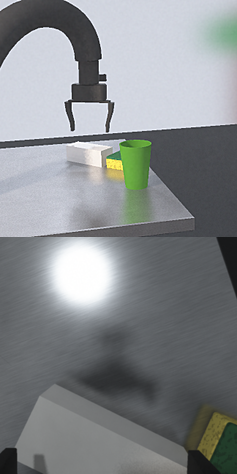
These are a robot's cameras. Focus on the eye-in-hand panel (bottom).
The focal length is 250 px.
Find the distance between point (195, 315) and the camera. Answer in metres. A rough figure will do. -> 0.23
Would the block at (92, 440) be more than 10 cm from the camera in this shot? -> yes
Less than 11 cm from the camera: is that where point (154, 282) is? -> no
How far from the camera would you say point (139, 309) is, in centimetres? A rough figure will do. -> 23
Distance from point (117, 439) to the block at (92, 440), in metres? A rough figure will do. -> 0.02
